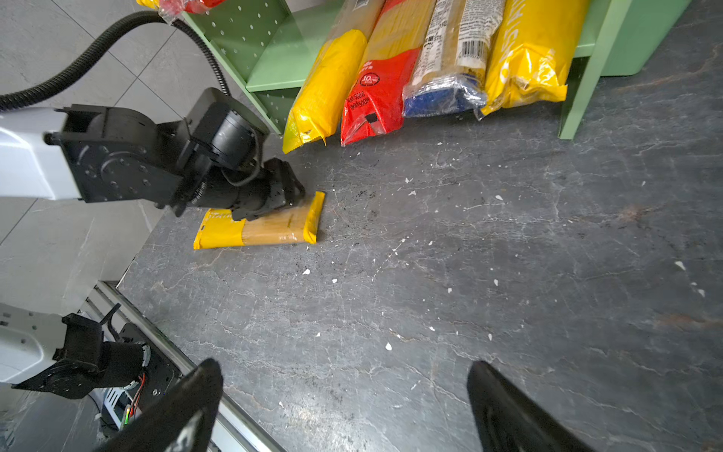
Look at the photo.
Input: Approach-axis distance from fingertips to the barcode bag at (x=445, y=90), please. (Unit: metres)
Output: 0.197 m ahead.
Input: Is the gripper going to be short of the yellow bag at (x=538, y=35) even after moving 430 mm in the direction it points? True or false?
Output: False.
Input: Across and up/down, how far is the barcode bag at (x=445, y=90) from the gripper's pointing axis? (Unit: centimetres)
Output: It's 9.5 cm to the right and 8.7 cm up.
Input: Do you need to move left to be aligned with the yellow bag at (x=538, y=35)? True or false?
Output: False.
